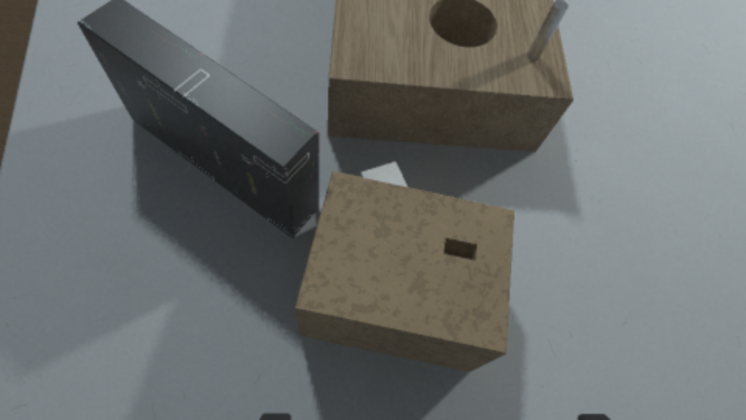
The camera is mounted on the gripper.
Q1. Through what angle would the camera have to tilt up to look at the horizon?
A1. 65 degrees.

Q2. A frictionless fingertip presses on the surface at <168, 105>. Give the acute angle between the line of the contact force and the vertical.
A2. 90 degrees.

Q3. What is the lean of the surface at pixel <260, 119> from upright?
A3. 90 degrees.

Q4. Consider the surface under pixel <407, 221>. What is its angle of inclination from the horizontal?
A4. 0 degrees.

